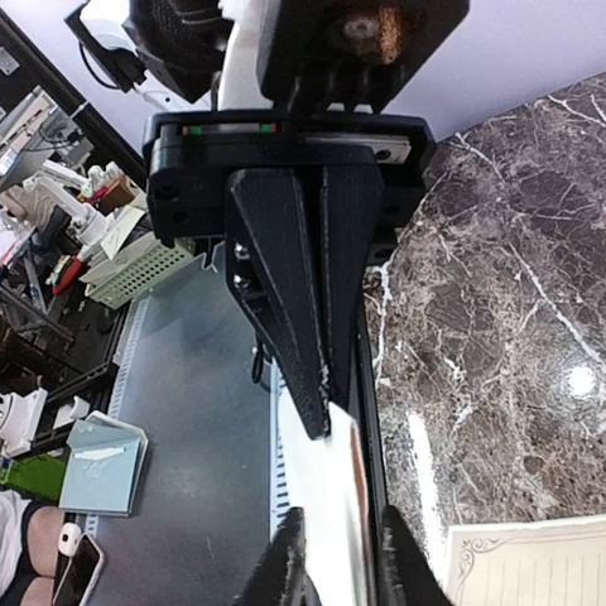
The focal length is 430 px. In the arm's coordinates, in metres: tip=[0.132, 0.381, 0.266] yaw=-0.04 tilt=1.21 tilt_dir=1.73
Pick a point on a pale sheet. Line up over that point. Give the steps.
Pale sheet: pixel (519, 564)
Where the gripper would land: (359, 530)
Error right in the picture: about 0.011 m
Error up in the picture: about 0.003 m
Picture right, in the arm's axes = (cos(yaw), sin(yaw)) = (cos(-0.04), sin(-0.04)) = (0.999, -0.040)
Picture up, in the arm's axes = (-sin(yaw), cos(yaw)) = (0.040, 0.999)
Move = error right * picture right + error up * picture up = 0.011 * (0.999, -0.040) + 0.003 * (0.040, 0.999) = (0.011, 0.003) m
New position = tip + move = (0.132, 0.381) + (0.011, 0.003) = (0.143, 0.384) m
Distance to move = sqrt(0.011^2 + 0.003^2) = 0.011 m
Lined up to begin with (within 0.02 m)? 0.011 < 0.02, so yes
